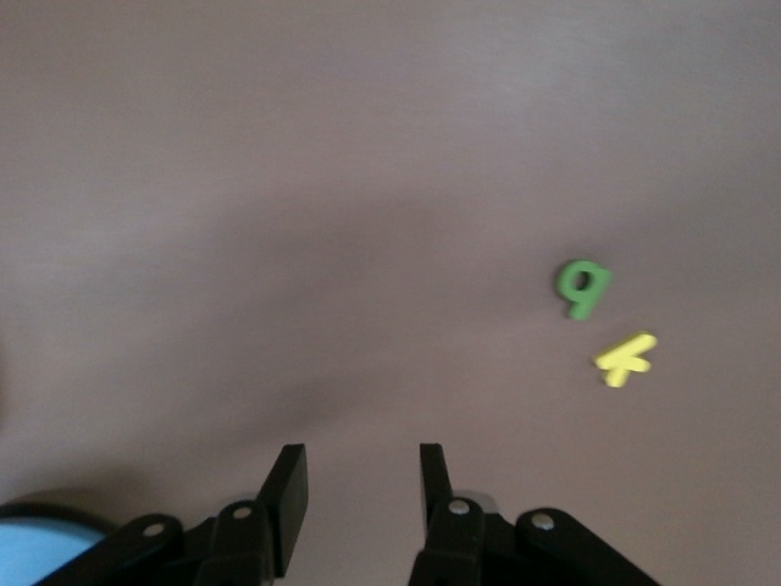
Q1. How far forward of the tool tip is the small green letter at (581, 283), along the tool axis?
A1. 11.2 cm

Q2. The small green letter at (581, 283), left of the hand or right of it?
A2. right

